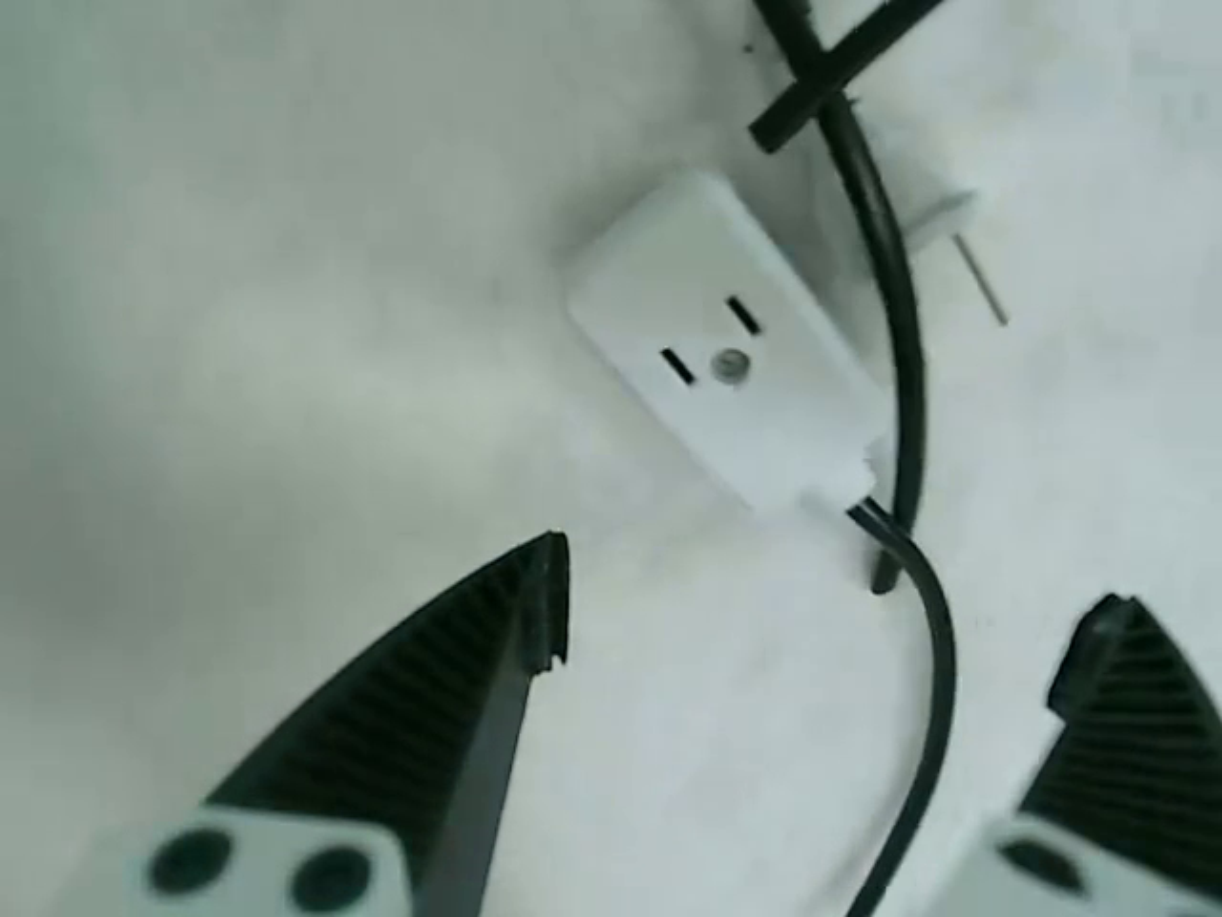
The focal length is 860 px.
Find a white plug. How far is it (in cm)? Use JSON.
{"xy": [684, 295], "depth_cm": 12.4}
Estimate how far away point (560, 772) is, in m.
0.184
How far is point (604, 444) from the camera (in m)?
0.153
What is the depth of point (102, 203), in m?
0.136
